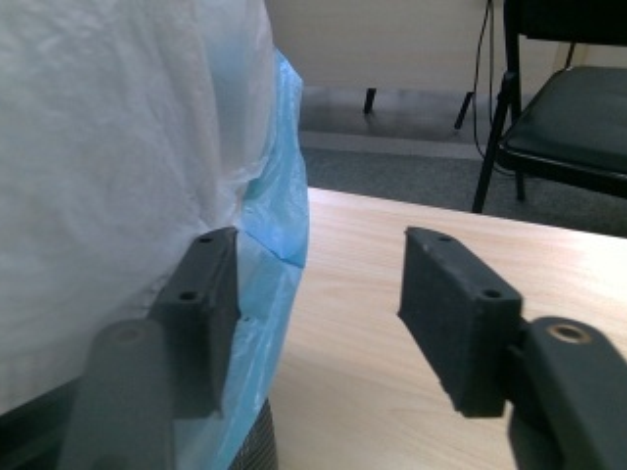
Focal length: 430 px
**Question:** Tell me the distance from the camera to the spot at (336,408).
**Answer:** 9.7 inches.

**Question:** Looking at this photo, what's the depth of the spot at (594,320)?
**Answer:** 10.5 inches.

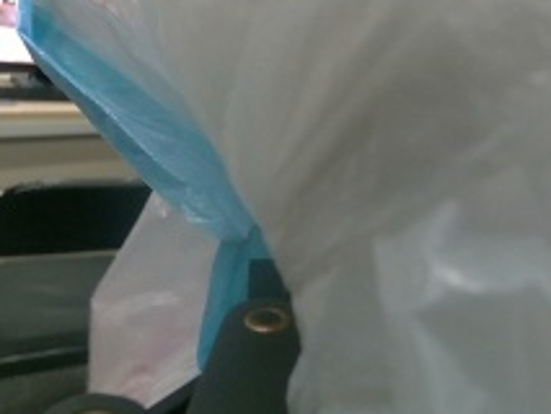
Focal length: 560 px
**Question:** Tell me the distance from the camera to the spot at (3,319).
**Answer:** 44.5 inches.

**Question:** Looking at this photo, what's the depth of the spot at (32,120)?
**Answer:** 57.8 inches.

